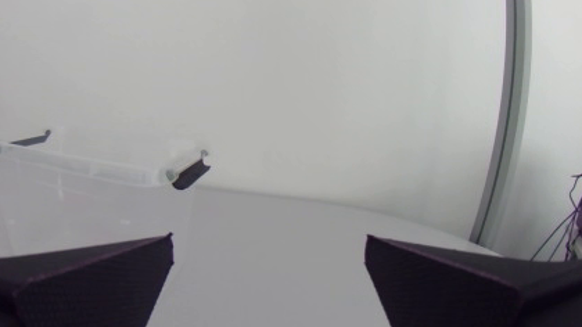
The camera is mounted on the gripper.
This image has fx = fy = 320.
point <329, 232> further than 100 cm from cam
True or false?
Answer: False
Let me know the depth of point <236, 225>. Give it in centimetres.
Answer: It's roughly 58.7 cm from the lens.
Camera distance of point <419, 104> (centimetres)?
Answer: The depth is 78.9 cm.
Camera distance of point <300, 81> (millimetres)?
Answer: 751 mm from the camera.
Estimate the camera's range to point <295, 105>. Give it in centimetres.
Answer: I'd say 76.5 cm.
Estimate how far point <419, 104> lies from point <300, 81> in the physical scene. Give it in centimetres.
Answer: approx 32.8 cm
